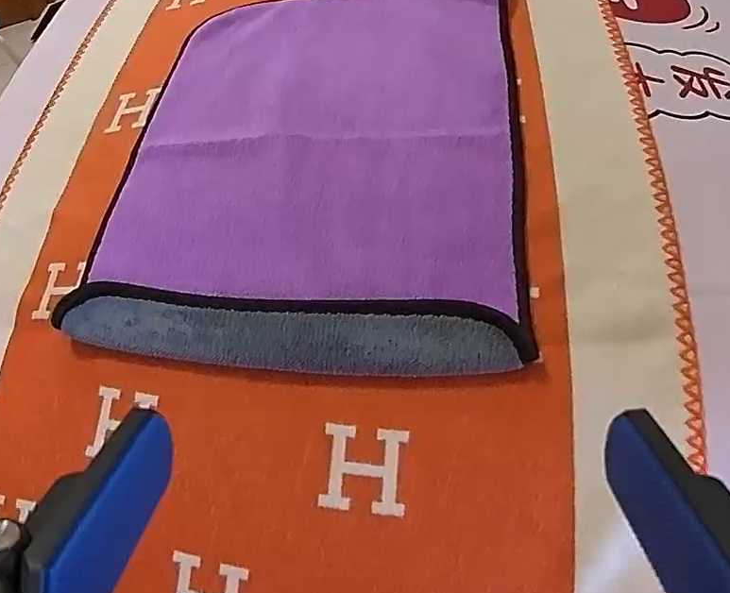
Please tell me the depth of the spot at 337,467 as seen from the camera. 30.0 centimetres
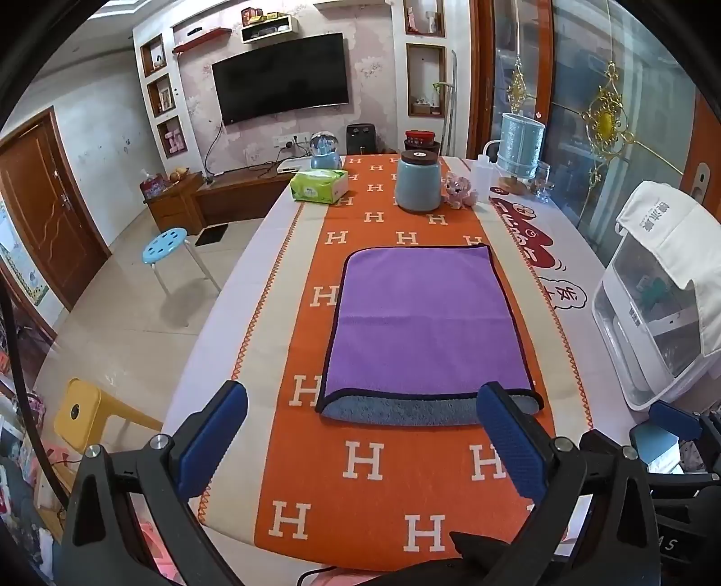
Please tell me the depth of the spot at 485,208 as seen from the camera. 67.1 centimetres
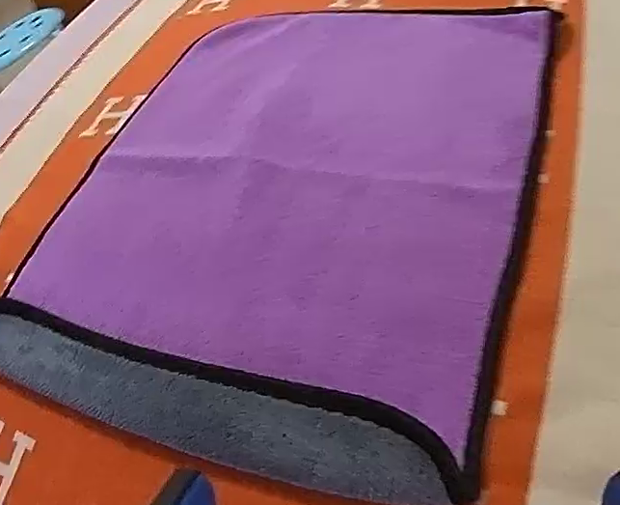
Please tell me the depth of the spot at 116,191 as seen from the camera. 37.8 centimetres
